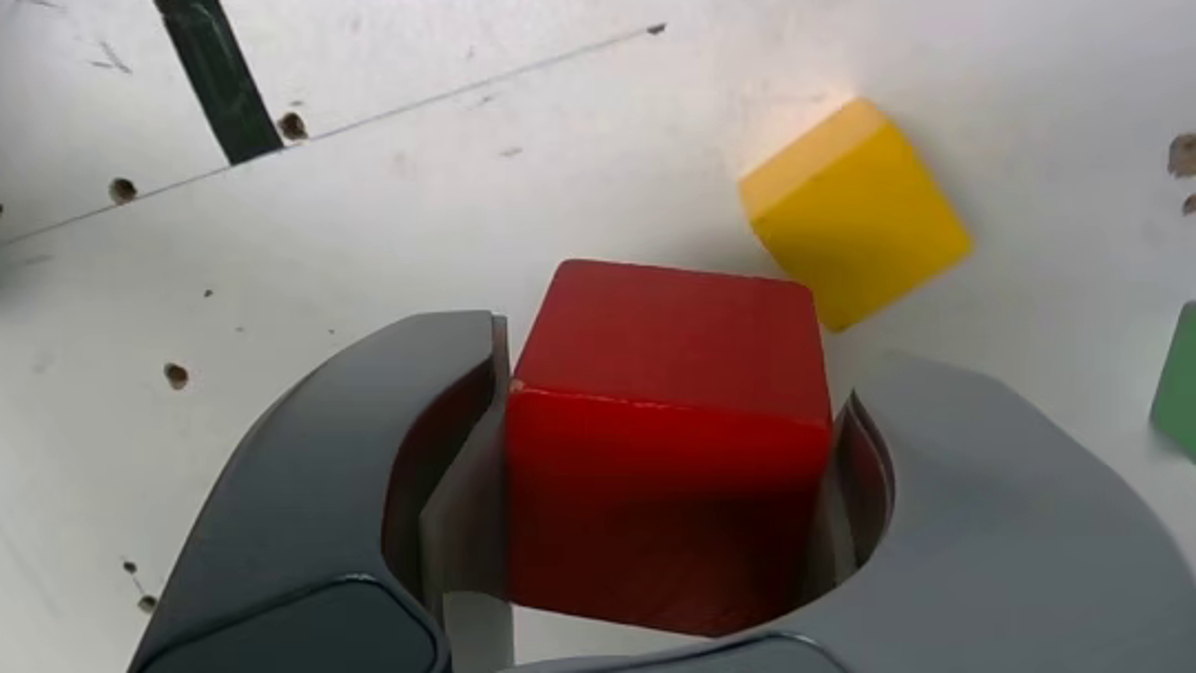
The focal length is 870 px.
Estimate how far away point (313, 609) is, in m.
0.07
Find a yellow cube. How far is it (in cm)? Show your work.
Location: (849, 209)
Opposite edges: (799, 140), (904, 291)
Apparent size = √((904 − 799)² + (291 − 140)²) = 184 px
Physical size ≈ 4.9 cm
Distance = focal length × physical size / apparent size = 870 × 4.9 / 184 = 23.2 cm
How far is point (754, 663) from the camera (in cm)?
6.3
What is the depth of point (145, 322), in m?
0.30
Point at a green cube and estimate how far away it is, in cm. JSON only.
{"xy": [1174, 408], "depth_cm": 25.3}
